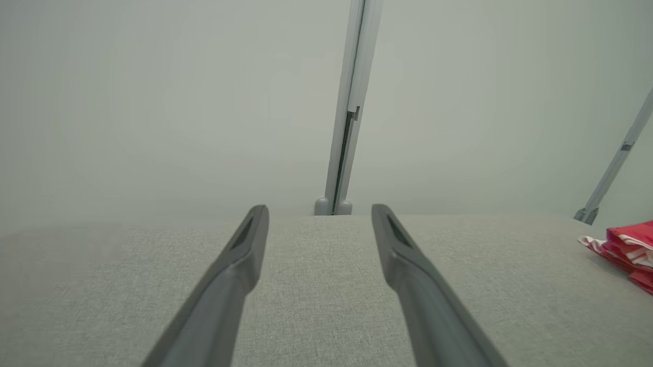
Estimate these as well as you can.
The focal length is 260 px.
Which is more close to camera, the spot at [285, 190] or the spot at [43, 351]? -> spot at [43, 351]
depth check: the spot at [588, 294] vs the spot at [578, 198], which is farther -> spot at [578, 198]
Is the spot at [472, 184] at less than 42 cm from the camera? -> no
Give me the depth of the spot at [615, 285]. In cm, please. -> 33.0
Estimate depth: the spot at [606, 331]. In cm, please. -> 25.2
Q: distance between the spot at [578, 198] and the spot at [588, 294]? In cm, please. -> 92.0
